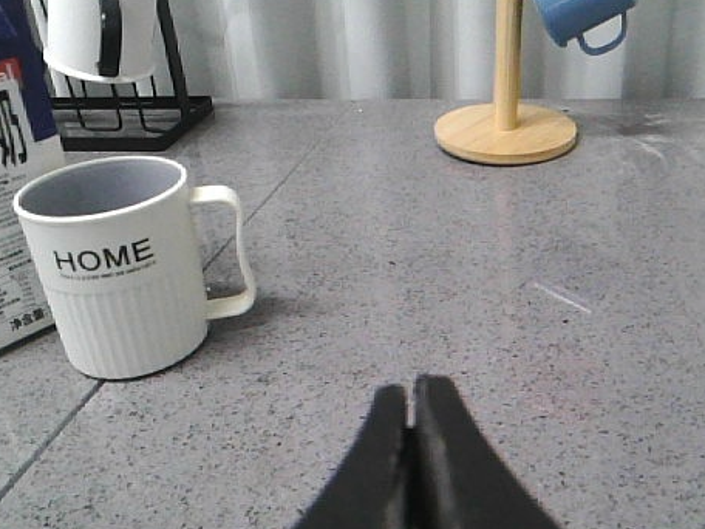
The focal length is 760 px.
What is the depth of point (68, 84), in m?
0.796
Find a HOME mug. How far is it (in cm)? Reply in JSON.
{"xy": [105, 220], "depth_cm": 35.3}
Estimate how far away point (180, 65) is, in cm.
75.7
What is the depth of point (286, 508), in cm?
31.4
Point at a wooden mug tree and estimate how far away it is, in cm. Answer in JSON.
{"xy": [500, 133], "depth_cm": 66.9}
